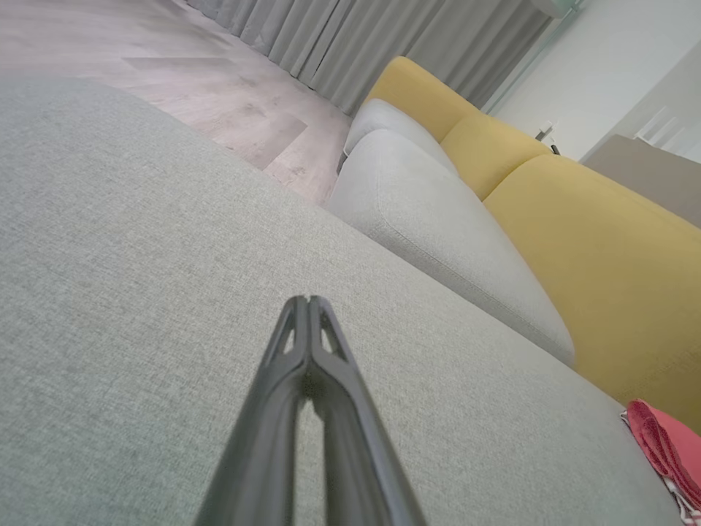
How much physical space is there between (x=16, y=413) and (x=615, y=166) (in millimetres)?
1958

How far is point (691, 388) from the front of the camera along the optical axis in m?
0.690

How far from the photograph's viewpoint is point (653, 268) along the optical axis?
825mm

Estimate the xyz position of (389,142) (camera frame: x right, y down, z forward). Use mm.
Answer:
(131, -420, 1281)

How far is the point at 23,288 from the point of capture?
138 mm

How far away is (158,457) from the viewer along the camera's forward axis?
12.5 centimetres

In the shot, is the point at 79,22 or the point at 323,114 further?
the point at 323,114

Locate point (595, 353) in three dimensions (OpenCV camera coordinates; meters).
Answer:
(0.518, 0.194, 0.803)

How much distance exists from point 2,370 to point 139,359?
0.049 m

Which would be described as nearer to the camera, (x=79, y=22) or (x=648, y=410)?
(x=648, y=410)

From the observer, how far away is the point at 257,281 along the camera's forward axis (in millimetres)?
231

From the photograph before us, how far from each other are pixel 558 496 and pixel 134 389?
0.288 metres

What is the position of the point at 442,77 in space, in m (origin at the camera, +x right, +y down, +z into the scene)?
(0.799, -1.639, 3.315)

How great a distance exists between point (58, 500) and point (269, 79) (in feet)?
9.578

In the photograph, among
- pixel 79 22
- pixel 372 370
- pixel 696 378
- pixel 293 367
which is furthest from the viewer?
pixel 79 22

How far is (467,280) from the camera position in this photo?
687 mm

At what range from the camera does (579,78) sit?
2221mm

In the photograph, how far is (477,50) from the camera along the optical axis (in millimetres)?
3213

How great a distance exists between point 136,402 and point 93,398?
1.6 cm

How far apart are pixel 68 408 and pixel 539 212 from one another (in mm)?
1398

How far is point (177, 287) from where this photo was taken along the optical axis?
0.618 ft

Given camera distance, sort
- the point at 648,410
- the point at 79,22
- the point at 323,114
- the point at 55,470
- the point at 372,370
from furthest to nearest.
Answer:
the point at 323,114 > the point at 79,22 > the point at 648,410 > the point at 372,370 > the point at 55,470

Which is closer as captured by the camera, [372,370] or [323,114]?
[372,370]
